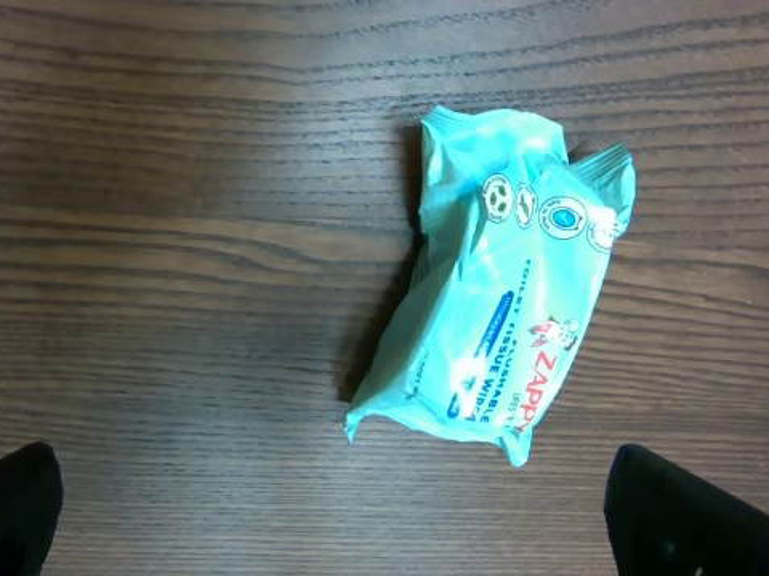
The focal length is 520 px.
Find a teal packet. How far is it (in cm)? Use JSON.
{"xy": [526, 215], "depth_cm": 15.9}
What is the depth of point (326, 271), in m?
0.194
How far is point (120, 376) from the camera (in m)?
0.199
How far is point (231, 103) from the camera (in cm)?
17.3
